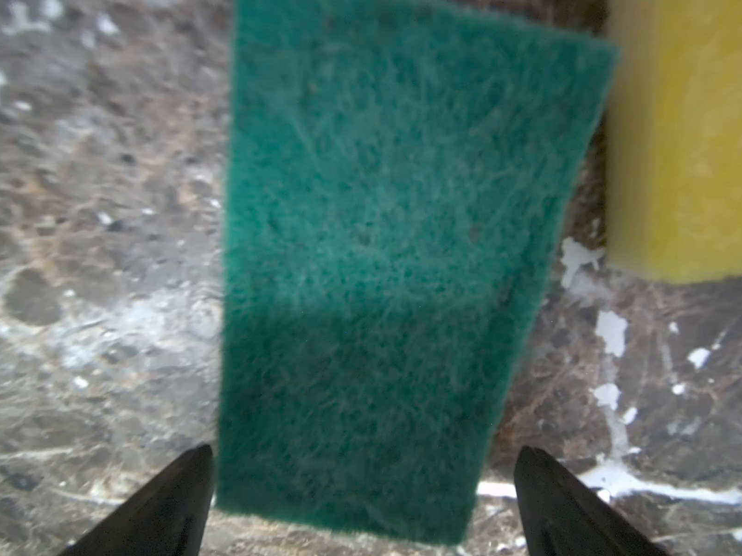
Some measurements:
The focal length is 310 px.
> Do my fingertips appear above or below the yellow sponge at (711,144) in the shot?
The fingertips appear below the yellow sponge at (711,144) in the shot.
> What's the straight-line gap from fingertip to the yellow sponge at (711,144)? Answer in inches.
The yellow sponge at (711,144) is 4.2 in away.
